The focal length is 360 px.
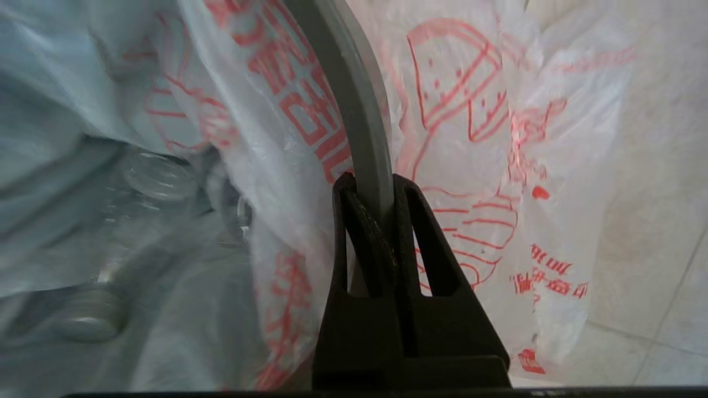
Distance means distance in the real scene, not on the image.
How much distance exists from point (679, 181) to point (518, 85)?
289 millimetres

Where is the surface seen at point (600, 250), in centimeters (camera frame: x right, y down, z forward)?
(30.0, 6.0, 42.2)

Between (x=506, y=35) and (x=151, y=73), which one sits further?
(x=506, y=35)

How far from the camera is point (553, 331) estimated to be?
15.98 inches

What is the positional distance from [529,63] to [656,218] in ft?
0.957

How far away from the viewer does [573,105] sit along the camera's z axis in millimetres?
313

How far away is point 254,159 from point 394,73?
164 millimetres

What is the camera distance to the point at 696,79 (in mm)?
394

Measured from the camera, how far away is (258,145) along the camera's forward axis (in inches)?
5.79

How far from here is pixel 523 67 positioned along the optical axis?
0.285 m

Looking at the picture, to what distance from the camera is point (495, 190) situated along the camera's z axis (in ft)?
1.027

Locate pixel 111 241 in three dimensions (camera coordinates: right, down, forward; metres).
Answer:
(-0.153, 0.026, 0.223)

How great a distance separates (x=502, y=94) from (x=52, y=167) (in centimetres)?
31.6

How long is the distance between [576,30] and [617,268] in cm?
29.7

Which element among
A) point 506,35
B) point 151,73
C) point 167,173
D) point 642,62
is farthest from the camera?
point 642,62

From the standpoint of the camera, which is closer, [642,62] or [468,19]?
[468,19]

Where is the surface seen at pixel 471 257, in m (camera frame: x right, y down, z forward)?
(0.106, 0.052, 0.317)

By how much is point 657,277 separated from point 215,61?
54.4 centimetres

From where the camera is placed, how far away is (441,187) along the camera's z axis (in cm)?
29.3

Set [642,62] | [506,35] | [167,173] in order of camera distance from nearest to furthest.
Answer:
[167,173]
[506,35]
[642,62]

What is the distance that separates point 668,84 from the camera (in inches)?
15.51

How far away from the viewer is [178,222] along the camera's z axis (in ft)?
0.777

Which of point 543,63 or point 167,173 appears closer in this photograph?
point 167,173
